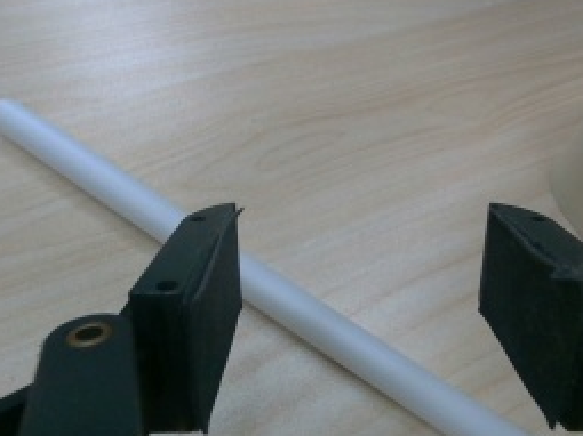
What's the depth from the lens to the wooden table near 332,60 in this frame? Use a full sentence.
The camera's distance to the wooden table near 332,60 comes out to 8.3 inches.
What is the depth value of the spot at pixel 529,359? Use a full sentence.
The z-distance from the camera to the spot at pixel 529,359 is 3.3 inches.
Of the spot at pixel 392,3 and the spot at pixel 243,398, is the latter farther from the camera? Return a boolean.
false
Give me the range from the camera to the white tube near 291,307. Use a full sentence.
The distance from the camera to the white tube near 291,307 is 5.7 inches.
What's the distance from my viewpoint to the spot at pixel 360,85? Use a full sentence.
From the viewpoint of this photo, the spot at pixel 360,85 is 8.0 inches away.
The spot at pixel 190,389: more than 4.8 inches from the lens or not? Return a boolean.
false
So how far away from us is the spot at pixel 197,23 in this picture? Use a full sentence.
From the look of it, the spot at pixel 197,23 is 8.6 inches from the camera.
